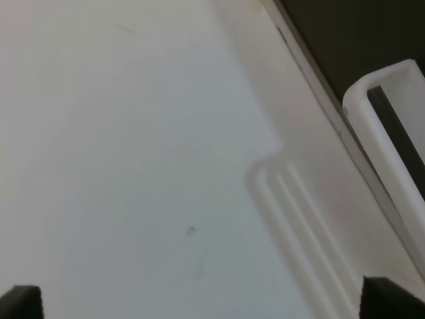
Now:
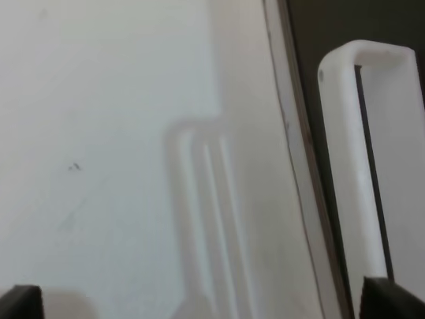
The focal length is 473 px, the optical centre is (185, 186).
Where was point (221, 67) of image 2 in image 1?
[269, 110]
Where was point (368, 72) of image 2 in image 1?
[384, 87]
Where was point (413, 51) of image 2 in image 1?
[413, 60]
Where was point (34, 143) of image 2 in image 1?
[158, 222]
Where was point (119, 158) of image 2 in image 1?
[218, 210]
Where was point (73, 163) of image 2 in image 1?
[189, 227]
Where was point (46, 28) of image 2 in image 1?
[137, 138]
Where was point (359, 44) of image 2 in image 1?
[366, 79]
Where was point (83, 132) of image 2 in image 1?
[187, 201]
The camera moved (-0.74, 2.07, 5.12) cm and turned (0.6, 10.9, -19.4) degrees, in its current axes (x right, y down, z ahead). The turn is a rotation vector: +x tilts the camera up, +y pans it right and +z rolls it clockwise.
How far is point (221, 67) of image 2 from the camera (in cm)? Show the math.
Match in image 1: (269, 110)
Lens distortion: small
Without the rotation = (269, 110) rotated by (-0.6, -10.9, 19.4) degrees = (199, 133)
Disparity in y = 133 - 67 = 66 px
Pixels from centre = 133 - 186 = -53 px
Depth = (focal length × move down - pixels from centre × move ahead) / disparity = (473 × 2.07 - (-53) × 5.12) / 66 = (979.11 - (-271.36)) / 66 = 1250.47 / 66 = 18.9 cm
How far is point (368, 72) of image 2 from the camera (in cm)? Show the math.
Match in image 1: (384, 87)
Lens distortion: small
Without the rotation = (384, 87) rotated by (-0.6, -10.9, 19.4) degrees = (305, 151)
Disparity in y = 151 - 72 = 79 px
Pixels from centre = 151 - 186 = -35 px
Depth = (focal length × move down - pixels from centre × move ahead) / disparity = (473 × 2.07 - (-35) × 5.12) / 79 = (979.11 - (-179.2)) / 79 = 1158.31 / 79 = 14.7 cm
